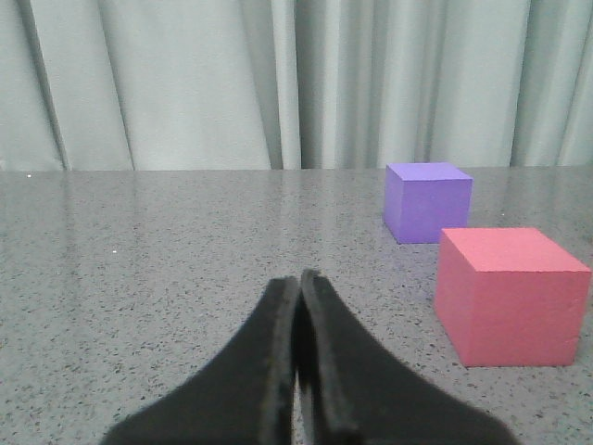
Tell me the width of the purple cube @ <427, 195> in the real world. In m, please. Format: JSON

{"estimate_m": 0.079}

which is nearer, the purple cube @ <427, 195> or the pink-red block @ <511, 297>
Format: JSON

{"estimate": "pink-red block"}

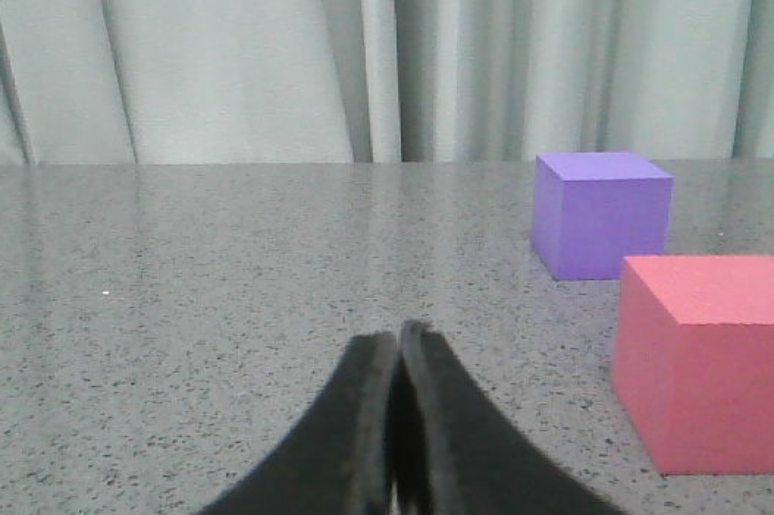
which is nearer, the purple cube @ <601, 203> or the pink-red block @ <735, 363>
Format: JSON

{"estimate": "pink-red block"}

